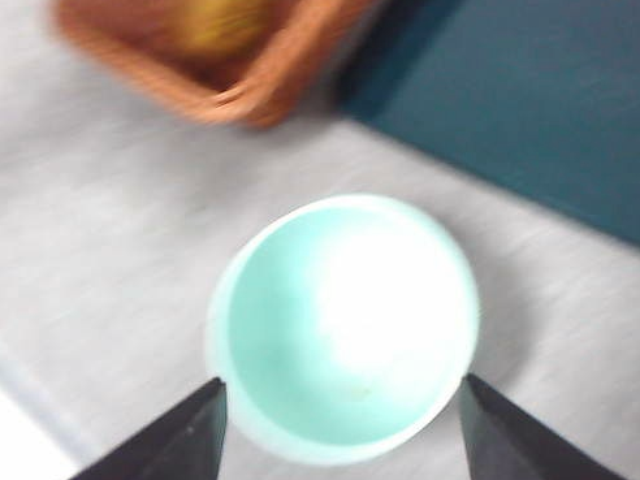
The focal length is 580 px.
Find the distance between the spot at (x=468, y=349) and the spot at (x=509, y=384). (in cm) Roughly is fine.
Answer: 4 cm
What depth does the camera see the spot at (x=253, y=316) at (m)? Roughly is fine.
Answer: 0.29 m
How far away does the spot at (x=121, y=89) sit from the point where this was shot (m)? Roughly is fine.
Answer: 0.44 m
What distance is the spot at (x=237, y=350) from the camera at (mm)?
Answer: 278 mm
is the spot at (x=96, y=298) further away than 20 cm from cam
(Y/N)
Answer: Y
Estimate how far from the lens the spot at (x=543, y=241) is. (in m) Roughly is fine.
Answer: 0.30 m
